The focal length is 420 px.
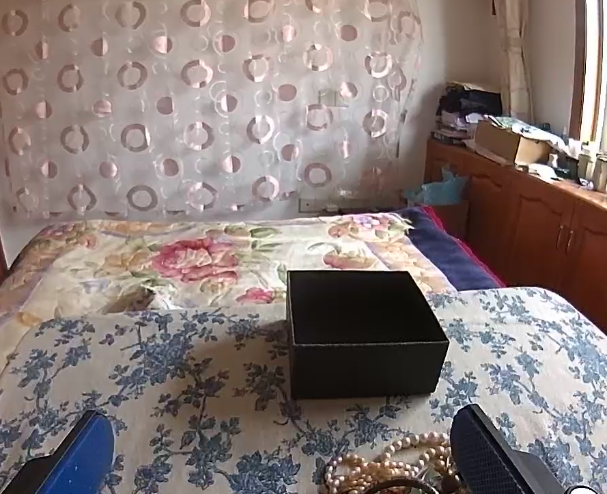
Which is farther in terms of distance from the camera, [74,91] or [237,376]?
[74,91]

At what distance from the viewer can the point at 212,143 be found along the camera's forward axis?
2057mm

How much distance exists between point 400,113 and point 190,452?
2215 millimetres

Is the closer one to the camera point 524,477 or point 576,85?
point 524,477

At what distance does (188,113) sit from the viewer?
196.8cm

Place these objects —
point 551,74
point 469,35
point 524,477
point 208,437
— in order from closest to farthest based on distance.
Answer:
1. point 524,477
2. point 208,437
3. point 551,74
4. point 469,35

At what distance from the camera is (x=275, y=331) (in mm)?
416

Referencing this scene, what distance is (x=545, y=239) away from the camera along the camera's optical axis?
150.0cm

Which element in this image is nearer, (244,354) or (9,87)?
(244,354)

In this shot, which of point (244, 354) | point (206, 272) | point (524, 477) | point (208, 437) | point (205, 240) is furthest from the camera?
point (205, 240)

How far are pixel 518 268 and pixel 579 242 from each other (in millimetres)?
372

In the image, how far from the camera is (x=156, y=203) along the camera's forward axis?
2.091m

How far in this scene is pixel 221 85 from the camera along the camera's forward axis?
195.8 centimetres

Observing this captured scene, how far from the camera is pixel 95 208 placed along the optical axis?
2.011m

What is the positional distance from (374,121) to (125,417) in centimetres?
210.1

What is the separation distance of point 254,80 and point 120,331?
6.030 ft

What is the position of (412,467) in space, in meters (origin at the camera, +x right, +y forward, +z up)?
(0.078, 0.255, -0.150)

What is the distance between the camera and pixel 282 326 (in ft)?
1.394

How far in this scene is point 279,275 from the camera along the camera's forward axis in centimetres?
117.4

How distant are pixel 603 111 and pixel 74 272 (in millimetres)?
2334

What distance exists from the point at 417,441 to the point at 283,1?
2104mm

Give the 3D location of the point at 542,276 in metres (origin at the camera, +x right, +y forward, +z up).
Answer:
(0.982, 1.523, -0.096)

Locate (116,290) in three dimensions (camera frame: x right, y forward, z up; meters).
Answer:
(-0.494, 1.029, -0.108)
